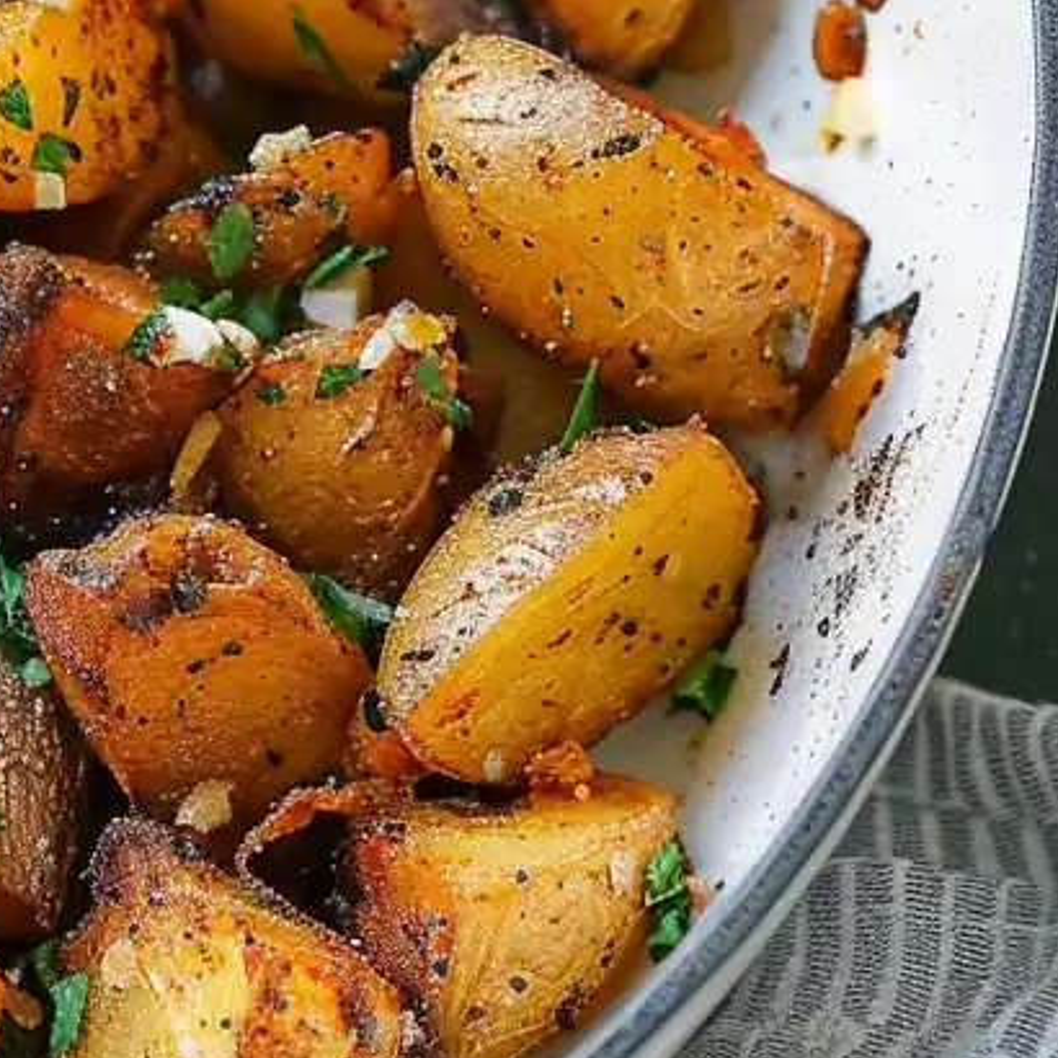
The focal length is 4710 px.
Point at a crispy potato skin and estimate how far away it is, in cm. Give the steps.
Position in the image: (587, 223)
Opposite edges: (416, 96), (834, 370)
Span in pixels = √((834 - 416)² + (370 - 96)²) = 500 px
Actual span ≈ 5.2 cm
Depth = focal length · actual span / span in pixels = 4710 · 5.2 / 500 = 49.0 cm
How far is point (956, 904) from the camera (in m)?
0.517
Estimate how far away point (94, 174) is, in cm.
49.9
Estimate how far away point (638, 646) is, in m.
0.486
